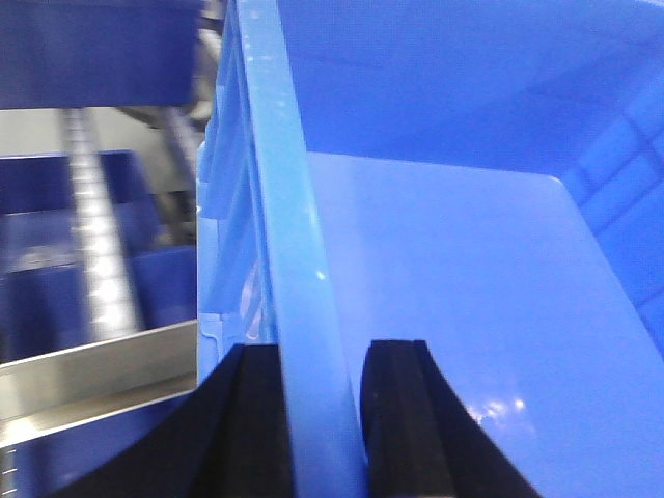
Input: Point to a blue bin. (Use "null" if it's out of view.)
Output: (446, 270)
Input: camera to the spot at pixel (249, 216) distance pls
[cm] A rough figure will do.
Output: 18 centimetres
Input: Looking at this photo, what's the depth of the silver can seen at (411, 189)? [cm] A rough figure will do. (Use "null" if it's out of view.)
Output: null
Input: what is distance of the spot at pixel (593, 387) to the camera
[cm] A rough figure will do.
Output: 33 centimetres
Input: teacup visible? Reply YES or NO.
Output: NO
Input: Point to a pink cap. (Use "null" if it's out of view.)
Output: null
